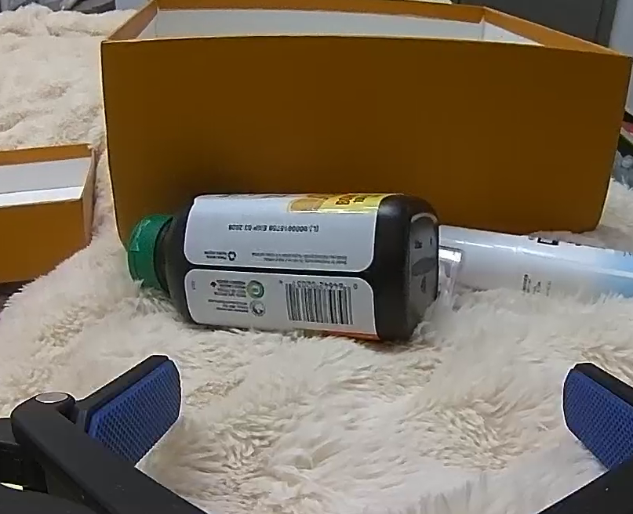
Based on this photo, what's the distance between pixel (484, 86) and pixel (501, 201)? Answer in m. Digits only. 0.073
please estimate depth for pixel (471, 343)
Answer in m. Digits only. 0.196
am i right that pixel (501, 201) is further from camera than pixel (525, 266)
True or false? True.
What distance is there between pixel (198, 295) and pixel (525, 266)? Answer in m. Digits only. 0.129
Report the point-to-point distance between pixel (471, 343) and pixel (227, 97). Answer in m. Digits only. 0.163
Report the depth value at pixel (198, 295). Answer in m. Digits only. 0.205
